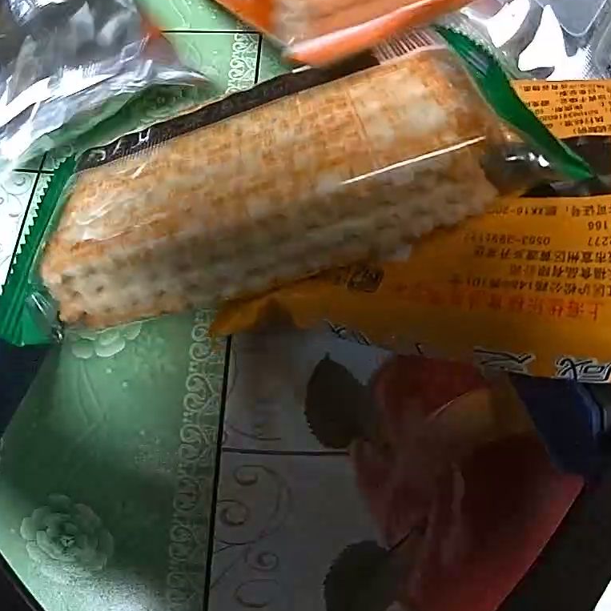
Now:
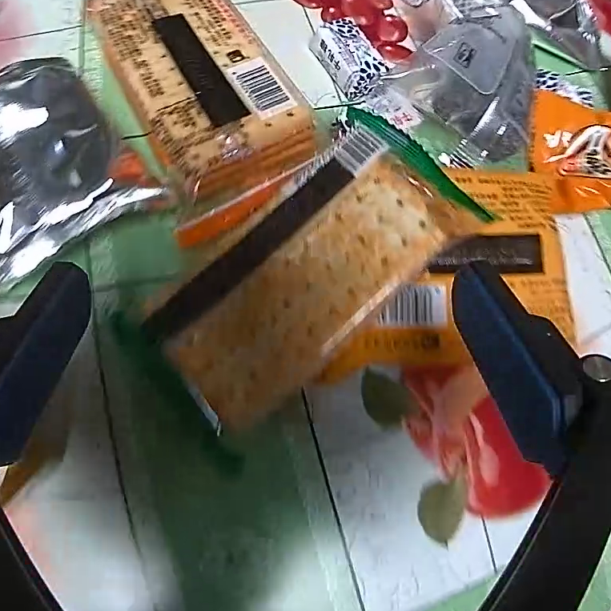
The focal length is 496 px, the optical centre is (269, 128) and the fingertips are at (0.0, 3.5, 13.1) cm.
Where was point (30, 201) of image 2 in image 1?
[33, 70]
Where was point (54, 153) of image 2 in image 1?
[71, 30]
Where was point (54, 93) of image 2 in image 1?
out of view
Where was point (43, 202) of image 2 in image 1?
[48, 74]
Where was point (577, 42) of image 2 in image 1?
out of view
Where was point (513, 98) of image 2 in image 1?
out of view
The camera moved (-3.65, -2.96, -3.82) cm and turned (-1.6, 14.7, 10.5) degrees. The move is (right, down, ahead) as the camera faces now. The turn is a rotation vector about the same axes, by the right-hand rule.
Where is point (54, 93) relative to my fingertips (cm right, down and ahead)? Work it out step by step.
Same point in image 1: out of view, so can't triangulate
Depth by eye ≈ 16.7 cm
Right of the camera ≈ -7.8 cm
Down from the camera ≈ -1.3 cm
From the fingertips = (right, down, depth) − fingertips = (-7.8, -1.3, 16.7) − (0.0, 3.5, 13.1) = (-7.8, -4.8, 3.6) cm
Between the fingers? no
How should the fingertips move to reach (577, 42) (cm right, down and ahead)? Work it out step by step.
Same point in image 1: out of view, so can't triangulate
Depth by eye ≈ 23.7 cm
Right of the camera ≈ 17.4 cm
Down from the camera ≈ -4.9 cm
From the fingertips = (right, down, depth) − fingertips = (17.4, -4.9, 23.7) − (0.0, 3.5, 13.1) = (17.4, -8.4, 10.6) cm
Between the fingers? no
